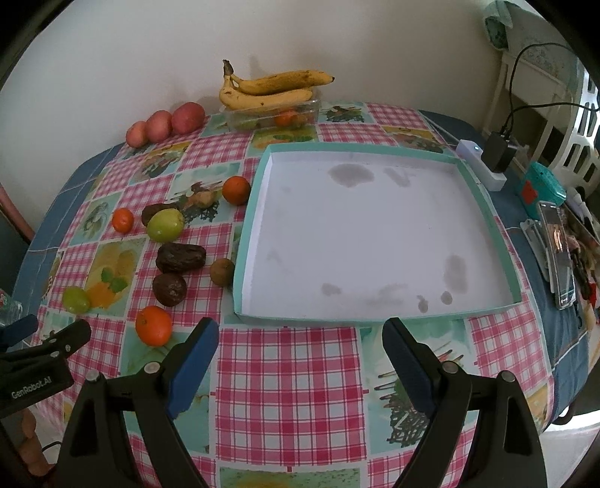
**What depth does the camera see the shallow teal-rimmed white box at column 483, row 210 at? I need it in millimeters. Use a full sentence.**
The shallow teal-rimmed white box at column 483, row 210 lies at roughly 225 mm from the camera.

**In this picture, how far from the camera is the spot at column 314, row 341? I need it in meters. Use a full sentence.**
Seen from the camera, the spot at column 314, row 341 lies at a depth of 0.188 m.

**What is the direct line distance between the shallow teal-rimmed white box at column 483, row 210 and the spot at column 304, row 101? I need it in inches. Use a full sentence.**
distance from the shallow teal-rimmed white box at column 483, row 210 to the spot at column 304, row 101 is roughly 12.9 in

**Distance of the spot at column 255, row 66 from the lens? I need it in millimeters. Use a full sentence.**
The spot at column 255, row 66 is at a depth of 377 mm.

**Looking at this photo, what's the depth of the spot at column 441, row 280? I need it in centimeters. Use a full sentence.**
From the lens, the spot at column 441, row 280 is about 20.5 cm away.

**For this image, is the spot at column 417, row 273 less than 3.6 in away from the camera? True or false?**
false

